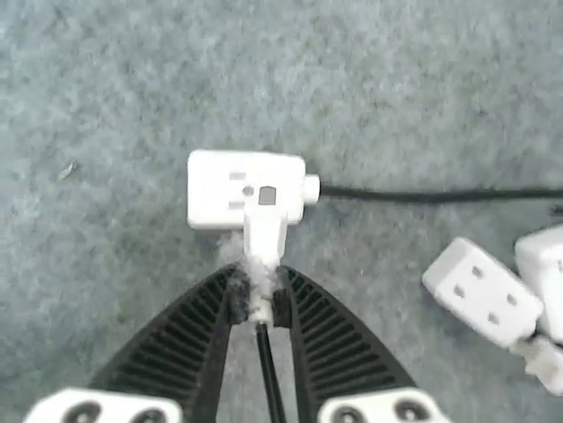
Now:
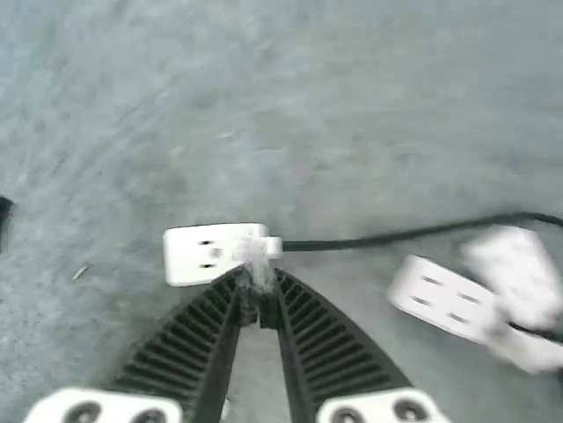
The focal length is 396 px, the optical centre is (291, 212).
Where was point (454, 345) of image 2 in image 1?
[469, 335]
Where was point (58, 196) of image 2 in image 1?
[47, 69]
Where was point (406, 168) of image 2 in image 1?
[484, 131]
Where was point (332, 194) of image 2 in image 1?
[386, 143]
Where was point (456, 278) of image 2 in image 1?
[504, 273]
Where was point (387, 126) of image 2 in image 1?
[478, 72]
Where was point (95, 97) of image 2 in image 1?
out of view
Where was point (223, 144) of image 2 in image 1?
[268, 48]
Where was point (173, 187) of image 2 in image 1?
[195, 90]
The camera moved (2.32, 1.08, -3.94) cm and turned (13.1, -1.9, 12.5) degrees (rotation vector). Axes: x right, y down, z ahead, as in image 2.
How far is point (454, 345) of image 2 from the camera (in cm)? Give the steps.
Match in image 1: (469, 335)
Lens distortion: small
Without the rotation = (469, 335) rotated by (-13.1, 1.9, -12.5) degrees = (538, 396)
Disparity in x = 538 − 454 = 84 px
Pixels from centre = 538 − 291 = 247 px
Depth = (focal length × move right − pixels from centre × move ahead) / disparity = (396 × 2.32 − 247 × (-3.94)) / 84 = (918.72 − (-973.18)) / 84 = 1891.9 / 84 = 22.5 cm
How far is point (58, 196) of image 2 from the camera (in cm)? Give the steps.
Match in image 1: (47, 69)
Lens distortion: small
Without the rotation = (47, 69) rotated by (-13.1, 1.9, -12.5) degrees = (60, 217)
Disparity in y = 217 − 196 = 21 px
Pixels from centre = 217 − 212 = 5 px
Depth = (focal length × move down − pixels from centre × move ahead) / disparity = (396 × 1.08 − 5 × (-3.94)) / 21 = (427.68 − (-19.7)) / 21 = 447.38 / 21 = 21.3 cm
